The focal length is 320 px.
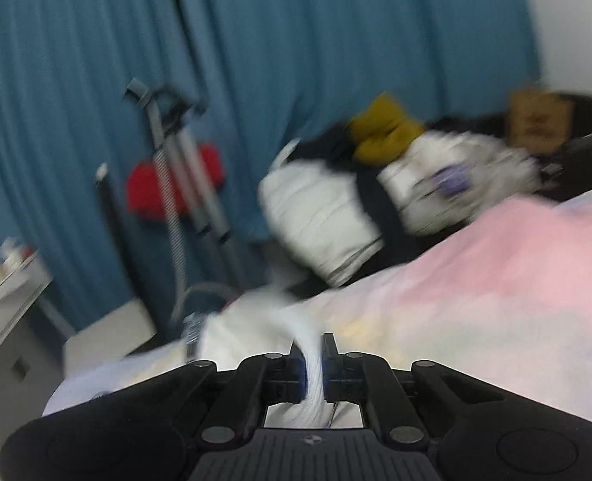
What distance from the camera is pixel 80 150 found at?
3.785 ft

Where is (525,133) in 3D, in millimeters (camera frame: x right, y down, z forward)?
(1010, -501, 1112)

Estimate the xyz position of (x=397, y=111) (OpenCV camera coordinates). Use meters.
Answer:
(0.345, -0.455, 1.016)

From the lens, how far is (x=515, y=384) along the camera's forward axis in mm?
223

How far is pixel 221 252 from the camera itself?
49.76 inches

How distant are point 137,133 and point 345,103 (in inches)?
34.41

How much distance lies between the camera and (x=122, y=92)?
110.5 cm

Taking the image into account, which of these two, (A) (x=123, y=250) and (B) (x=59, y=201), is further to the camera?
(B) (x=59, y=201)

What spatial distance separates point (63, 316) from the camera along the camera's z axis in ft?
4.581

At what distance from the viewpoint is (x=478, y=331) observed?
11.46 inches

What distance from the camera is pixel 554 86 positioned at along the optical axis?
1.136 m

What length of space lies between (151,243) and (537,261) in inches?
53.07

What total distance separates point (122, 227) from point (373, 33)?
4.039 ft

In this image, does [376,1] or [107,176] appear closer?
[107,176]

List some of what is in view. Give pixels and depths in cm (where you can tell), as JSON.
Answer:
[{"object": "tripod", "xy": [180, 171], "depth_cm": 110.4}, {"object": "white garment", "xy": [315, 378]}]

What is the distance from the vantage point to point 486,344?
27.3cm

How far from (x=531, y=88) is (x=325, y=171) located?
3.515ft

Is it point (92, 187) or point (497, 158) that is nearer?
point (497, 158)
